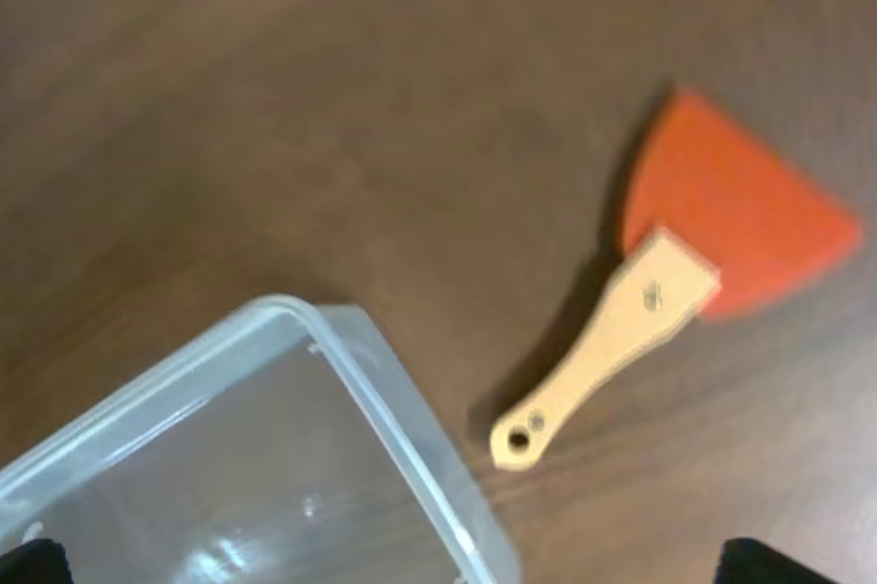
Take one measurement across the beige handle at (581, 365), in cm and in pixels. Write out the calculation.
Real size ~ 13.0 cm
Edge pixels: (493, 454), (694, 253)
Size in the image = sqrt((694 - 493)**2 + (454 - 253)**2) = 284 px
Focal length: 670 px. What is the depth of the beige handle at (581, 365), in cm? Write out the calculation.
Distance from the camera = focal length * real size / size in the image = 670 * 13.0 / 284 = 30.7 cm
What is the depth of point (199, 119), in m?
0.354
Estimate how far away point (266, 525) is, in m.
0.373
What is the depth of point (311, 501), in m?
0.364
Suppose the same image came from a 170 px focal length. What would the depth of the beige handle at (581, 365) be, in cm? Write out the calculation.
Distance from the camera = focal length * real size / size in the image = 170 * 13.0 / 284 = 7.8 cm
